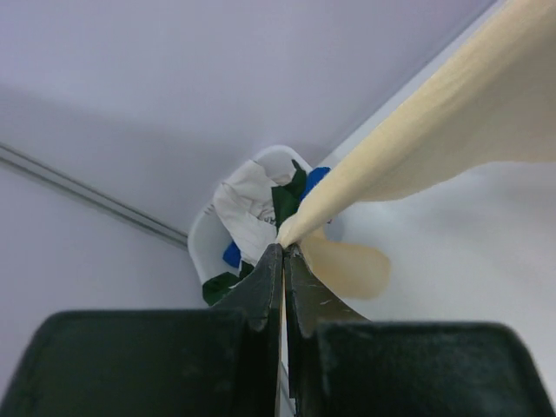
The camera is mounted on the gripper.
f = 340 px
Is the gap between the camera and point (473, 314) smaller than 20 cm? Nope.
How far is point (14, 368) from where the picture was taken? No need to be exact. It's 37 cm away.
Based on this photo, what's the distance between point (473, 314) and point (284, 52)? No need to be exact. Close to 60 cm.
Looking at this photo, would you say point (284, 52) is nearer to the camera than point (360, 102)? Yep.
Compute the norm of the vector from point (360, 102) to point (14, 368). No need to be exact. Close to 82 cm.
What's the distance to point (297, 149) from the camera position? No need to be exact. The depth is 87 cm.
